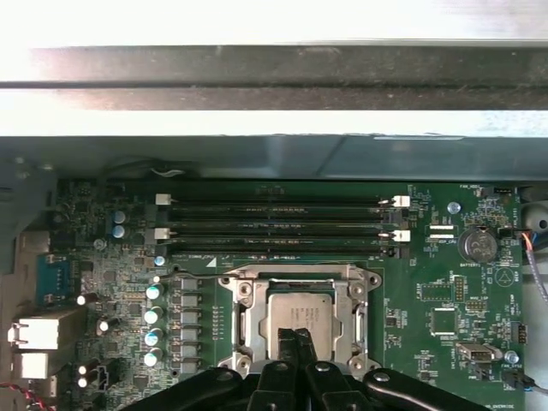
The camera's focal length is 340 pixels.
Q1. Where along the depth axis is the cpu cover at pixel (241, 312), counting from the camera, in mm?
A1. Approximately 212 millimeters.

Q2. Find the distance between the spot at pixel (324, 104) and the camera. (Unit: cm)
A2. Approximately 7.0 centimeters.

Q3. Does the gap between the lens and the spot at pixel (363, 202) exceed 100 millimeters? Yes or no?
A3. Yes.

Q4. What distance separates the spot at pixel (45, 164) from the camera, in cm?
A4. Approximately 16.4 centimeters.

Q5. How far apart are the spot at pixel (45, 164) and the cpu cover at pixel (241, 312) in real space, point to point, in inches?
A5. Approximately 5.3 inches.

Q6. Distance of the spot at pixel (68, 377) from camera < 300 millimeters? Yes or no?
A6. Yes.

